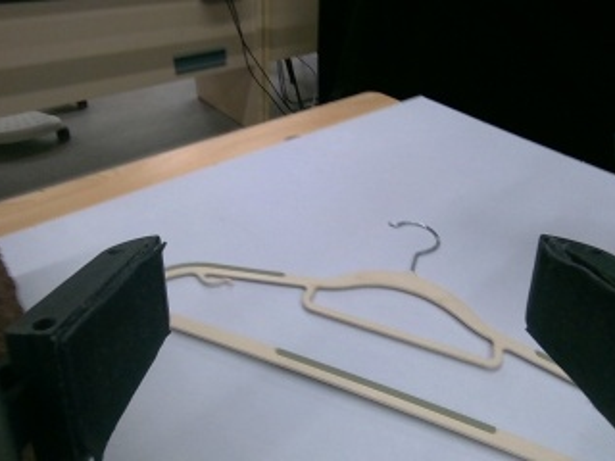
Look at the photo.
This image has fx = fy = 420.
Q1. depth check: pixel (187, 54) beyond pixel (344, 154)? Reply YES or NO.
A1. YES

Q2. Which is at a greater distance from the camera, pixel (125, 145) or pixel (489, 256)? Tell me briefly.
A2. Pixel (125, 145) sits farther back.

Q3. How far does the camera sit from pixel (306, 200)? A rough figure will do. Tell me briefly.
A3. About 45 cm from the camera.

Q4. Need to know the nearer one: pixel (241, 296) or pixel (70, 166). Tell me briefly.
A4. Pixel (241, 296) sits closer.

